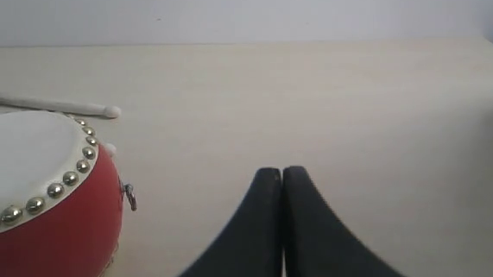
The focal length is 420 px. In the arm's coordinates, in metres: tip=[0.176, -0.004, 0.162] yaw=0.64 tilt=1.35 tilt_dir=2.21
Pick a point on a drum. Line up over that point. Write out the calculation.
Drum: pixel (53, 236)
Where the gripper would land: below the image
Gap right in the image ≈ -0.130 m
Gap up in the image ≈ 0.085 m
Image right, in the arm's axes = (cos(yaw), sin(yaw)) = (cos(0.64), sin(0.64)) = (0.802, 0.597)
Image up, in the arm's axes = (-sin(yaw), cos(yaw)) = (-0.597, 0.802)
Move = gap right * image right + gap up * image up = -0.130 * (0.802, 0.597) + 0.085 * (-0.597, 0.802) = (-0.155, -0.009) m
New position = tip + move = (0.176, -0.004) + (-0.155, -0.009) = (0.021, -0.013) m
Distance to move = sqrt((-0.155)^2 + (-0.009)^2) = 0.155 m
Lined up before the move (within 0.02 m)? 0.155 >= 0.02, so no
